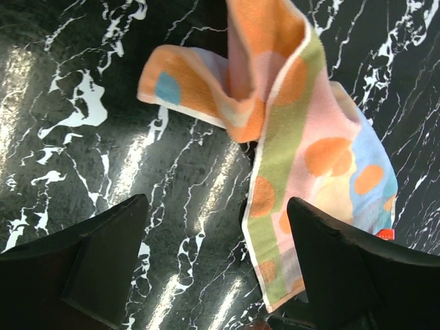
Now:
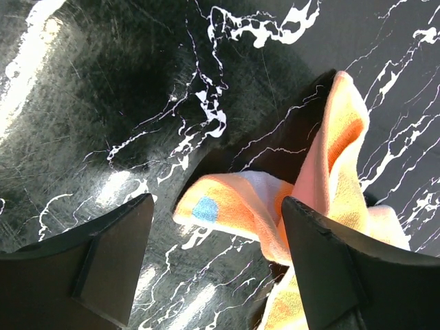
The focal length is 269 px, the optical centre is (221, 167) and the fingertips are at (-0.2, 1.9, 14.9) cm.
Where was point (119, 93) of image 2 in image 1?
out of view
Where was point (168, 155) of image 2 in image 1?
[101, 42]
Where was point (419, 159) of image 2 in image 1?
[350, 31]
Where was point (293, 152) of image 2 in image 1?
[220, 31]
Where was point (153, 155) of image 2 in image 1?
[87, 43]
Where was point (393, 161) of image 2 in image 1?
[324, 34]
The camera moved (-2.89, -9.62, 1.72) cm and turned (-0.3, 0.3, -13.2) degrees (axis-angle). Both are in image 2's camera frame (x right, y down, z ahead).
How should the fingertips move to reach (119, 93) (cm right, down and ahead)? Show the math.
Same point in image 1: out of view, so can't triangulate
Estimated depth: about 13.9 cm
Right of the camera = (x - centre x) * depth / focal length = (119 - 221) * 13.9 / 269 = -5.3 cm
Down from the camera = (y - centre y) * depth / focal length = (93 - 167) * 13.9 / 269 = -3.8 cm
From the fingertips = (right, down, depth) - fingertips = (-5.3, -3.8, 13.9) - (-0.2, 1.9, 14.9) = (-5.1, -5.7, -1.0) cm
Would the fingertips close on that exact spot? no
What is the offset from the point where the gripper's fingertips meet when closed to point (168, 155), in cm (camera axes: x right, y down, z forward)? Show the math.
Same point in image 1: (101, 42)
Lens distortion: small
Without the rotation = (101, 42) rotated by (0.3, -0.3, 13.2) degrees = (131, 16)
Shift in y = 16 - 155 = -139 px
Pixels from centre = 16 - 167 = -151 px
Depth = (focal length * move down - pixels from centre * move ahead) / shift = (269 * (-9.62) - (-151) * 1.72) / (-139) = (-2587.78 - (-259.72)) / (-139) = -2328.06 / (-139) = 16.7 cm
Right of the camera = (x - centre x) * depth / focal length = (168 - 221) * 16.7 / 269 = -3.3 cm
Down from the camera = (y - centre y) * depth / focal length = (155 - 167) * 16.7 / 269 = -0.7 cm
From the fingertips = (right, down, depth) - fingertips = (-3.3, -0.7, 16.7) - (-0.2, 1.9, 14.9) = (-3.1, -2.6, 1.8) cm
Would the fingertips close on that exact spot? no
